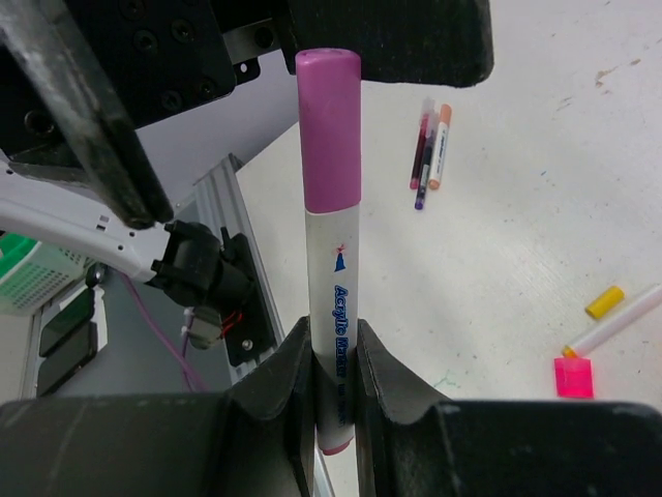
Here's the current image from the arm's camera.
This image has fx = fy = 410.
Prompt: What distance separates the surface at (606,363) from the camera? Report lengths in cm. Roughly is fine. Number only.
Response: 33

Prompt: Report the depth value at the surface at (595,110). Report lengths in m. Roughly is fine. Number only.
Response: 0.42

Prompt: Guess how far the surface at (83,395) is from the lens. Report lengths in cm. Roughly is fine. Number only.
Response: 67

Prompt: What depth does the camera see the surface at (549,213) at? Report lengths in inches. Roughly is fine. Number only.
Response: 16

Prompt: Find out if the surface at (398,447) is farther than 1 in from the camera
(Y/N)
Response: Y

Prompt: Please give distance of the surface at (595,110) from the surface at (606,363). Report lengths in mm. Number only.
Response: 262

